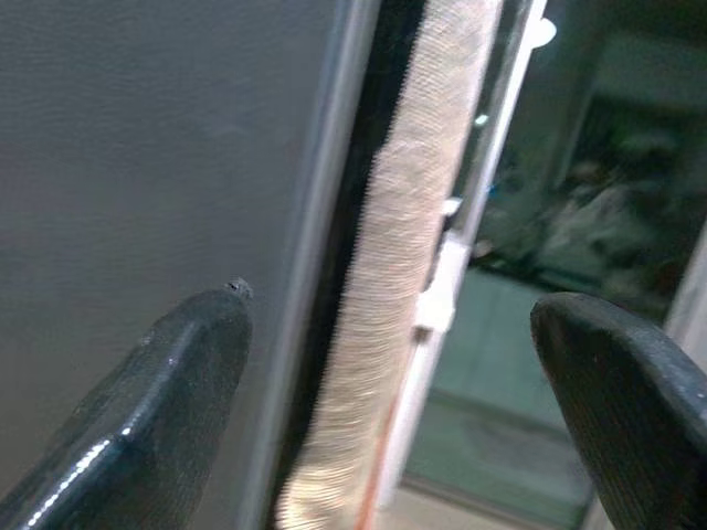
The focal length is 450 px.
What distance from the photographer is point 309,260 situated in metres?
0.152

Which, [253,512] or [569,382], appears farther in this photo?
[253,512]

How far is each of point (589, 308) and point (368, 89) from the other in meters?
0.097

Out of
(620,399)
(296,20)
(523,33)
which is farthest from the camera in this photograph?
(523,33)

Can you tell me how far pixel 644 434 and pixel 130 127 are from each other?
0.156 m

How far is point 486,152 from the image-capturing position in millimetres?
934

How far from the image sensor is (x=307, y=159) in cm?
14.5

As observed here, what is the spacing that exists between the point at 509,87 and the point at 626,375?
3.167 ft

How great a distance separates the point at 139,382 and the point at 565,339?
73 millimetres

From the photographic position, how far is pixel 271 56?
0.140 m

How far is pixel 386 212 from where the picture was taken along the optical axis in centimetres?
15.5

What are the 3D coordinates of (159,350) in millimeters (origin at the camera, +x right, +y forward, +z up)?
(-30, 68, -12)

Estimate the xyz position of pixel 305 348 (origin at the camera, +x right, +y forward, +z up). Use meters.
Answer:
(-0.019, 0.163, -0.028)

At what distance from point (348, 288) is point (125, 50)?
10.3cm

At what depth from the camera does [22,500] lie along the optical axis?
2.07 inches

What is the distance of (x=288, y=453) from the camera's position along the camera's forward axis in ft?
0.569

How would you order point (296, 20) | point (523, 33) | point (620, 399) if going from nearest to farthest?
point (620, 399), point (296, 20), point (523, 33)

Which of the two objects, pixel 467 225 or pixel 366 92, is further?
pixel 467 225

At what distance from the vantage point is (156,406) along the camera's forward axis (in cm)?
6.0

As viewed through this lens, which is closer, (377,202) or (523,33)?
(377,202)

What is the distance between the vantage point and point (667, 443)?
6.1cm

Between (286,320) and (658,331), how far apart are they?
0.364ft

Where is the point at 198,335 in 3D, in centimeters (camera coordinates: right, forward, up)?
(-2.6, 7.3, -1.1)
